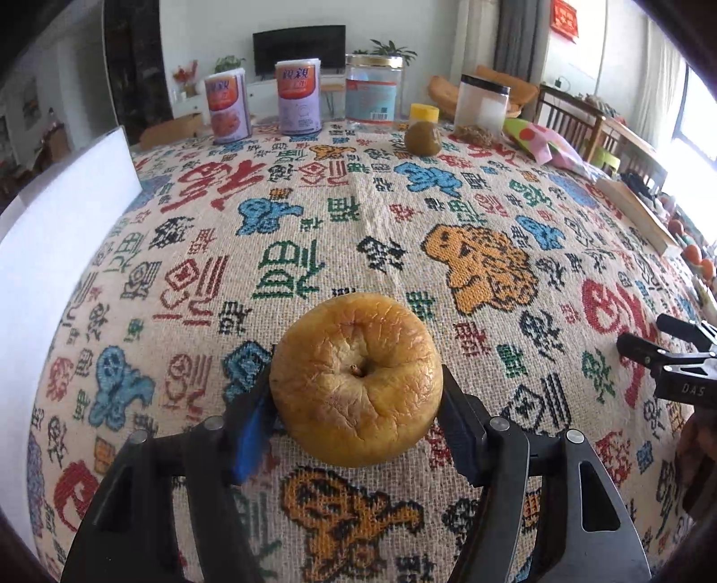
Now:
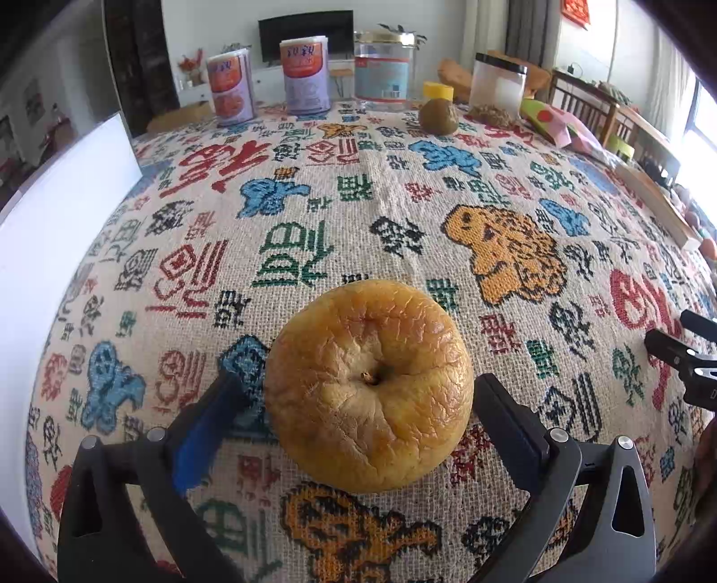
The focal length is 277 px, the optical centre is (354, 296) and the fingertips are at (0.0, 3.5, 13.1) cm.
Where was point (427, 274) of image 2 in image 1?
[407, 288]
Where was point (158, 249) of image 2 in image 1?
[163, 261]
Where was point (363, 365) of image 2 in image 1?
[352, 359]
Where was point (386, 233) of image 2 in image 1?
[371, 252]
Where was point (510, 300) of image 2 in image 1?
[482, 309]
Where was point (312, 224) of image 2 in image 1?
[305, 243]
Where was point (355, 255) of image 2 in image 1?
[344, 271]
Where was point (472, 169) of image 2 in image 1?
[452, 189]
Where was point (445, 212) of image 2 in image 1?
[425, 232]
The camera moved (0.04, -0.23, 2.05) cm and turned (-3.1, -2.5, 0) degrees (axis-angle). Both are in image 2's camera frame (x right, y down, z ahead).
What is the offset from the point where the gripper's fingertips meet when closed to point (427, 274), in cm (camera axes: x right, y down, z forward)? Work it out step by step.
Match in image 1: (407, 288)
Lens distortion: small
Without the rotation = (407, 288) rotated by (3.1, 2.5, 0) degrees = (420, 273)
Shift in x = 420 - 427 = -7 px, too small to triangulate
Depth ≈ 14.8 cm
Right of the camera = (x - centre x) · depth / focal length = (427 - 354) · 14.8 / 277 = 3.9 cm
Down from the camera = (y - centre y) · depth / focal length = (274 - 296) · 14.8 / 277 = -1.2 cm
From the fingertips = (right, down, depth) - fingertips = (3.9, -1.2, 14.8) - (0.0, 3.5, 13.1) = (3.9, -4.7, 1.7) cm
Would closing now pinch that exact spot? no
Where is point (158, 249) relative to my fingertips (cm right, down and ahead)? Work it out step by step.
Match in image 1: (163, 261)
Lens distortion: significant, but it mostly cancels in the depth
Without the rotation = (163, 261) rotated by (3.1, 2.5, 0) degrees = (179, 247)
Shift in x = 179 - 158 = 21 px
Pixels from centre = 179 - 354 = -175 px
Depth = (focal length · move right - pixels from centre · move ahead) / shift = (277 · 0.04 - (-175) · 2.05) / 21 = (11.08 - (-358.75)) / 21 = 369.83 / 21 = 17.6 cm
Right of the camera ≈ -15.4 cm
Down from the camera ≈ -3.7 cm
From the fingertips = (right, down, depth) - fingertips = (-15.4, -3.7, 17.6) - (0.0, 3.5, 13.1) = (-15.4, -7.2, 4.5) cm
Would closing now pinch that exact spot? no
